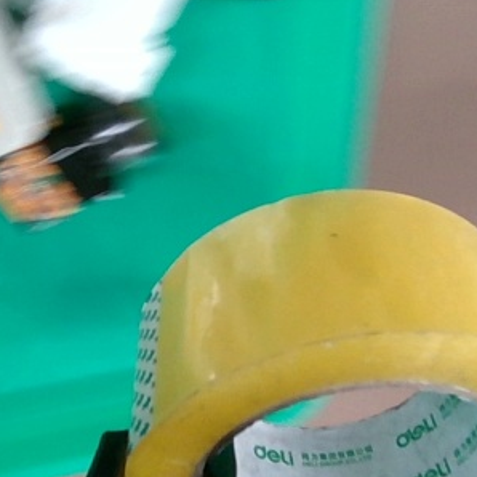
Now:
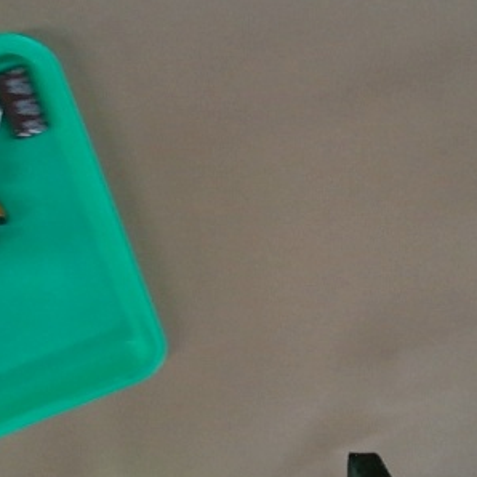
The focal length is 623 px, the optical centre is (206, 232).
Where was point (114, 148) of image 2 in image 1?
[372, 60]
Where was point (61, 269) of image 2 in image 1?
hidden
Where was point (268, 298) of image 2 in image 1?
hidden
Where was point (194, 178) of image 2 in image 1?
[465, 145]
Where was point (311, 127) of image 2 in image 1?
out of view
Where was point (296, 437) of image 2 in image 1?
out of view
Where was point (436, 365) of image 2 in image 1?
out of view
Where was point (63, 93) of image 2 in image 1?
out of view
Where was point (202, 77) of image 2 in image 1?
out of view
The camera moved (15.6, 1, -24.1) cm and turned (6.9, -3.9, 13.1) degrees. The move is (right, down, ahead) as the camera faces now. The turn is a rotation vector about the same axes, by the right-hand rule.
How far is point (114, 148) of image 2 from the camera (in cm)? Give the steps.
Match in image 1: (372, 60)
Lens distortion: small
With the camera's turn undone = (372, 60) rotated by (-6.9, 3.9, -13.1) degrees = (378, 98)
Disparity in x = 378 − 114 = 264 px
Pixels from centre = 378 − 206 = 172 px
Depth = (focal length × move right − pixels from centre × move ahead) / disparity = (623 × 15.6 − 172 × (-24.1)) / 264 = (9718.8 − (-4145.2)) / 264 = 13864 / 264 = 52.5 cm
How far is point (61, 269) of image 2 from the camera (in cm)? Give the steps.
Match in image 1: hidden, so can't triangulate
Depth by eye ≈ 55.3 cm
